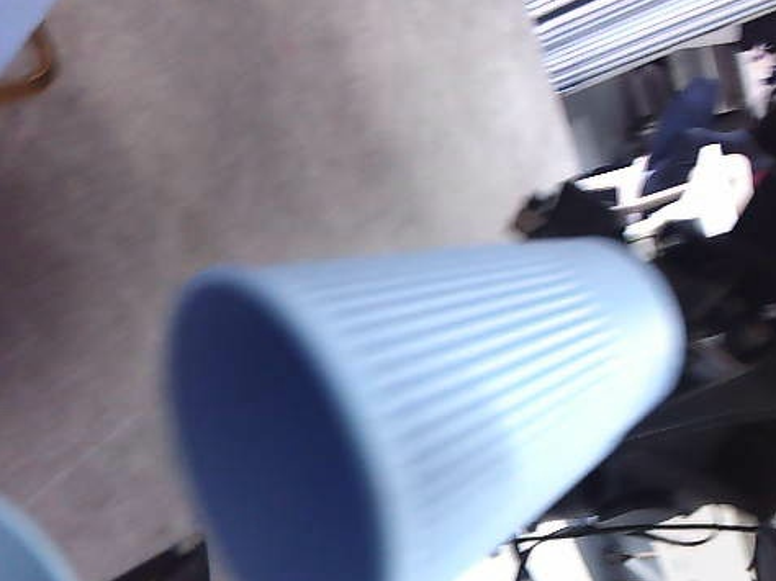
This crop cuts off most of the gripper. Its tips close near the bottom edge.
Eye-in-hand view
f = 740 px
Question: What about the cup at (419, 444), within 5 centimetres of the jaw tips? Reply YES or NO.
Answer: YES

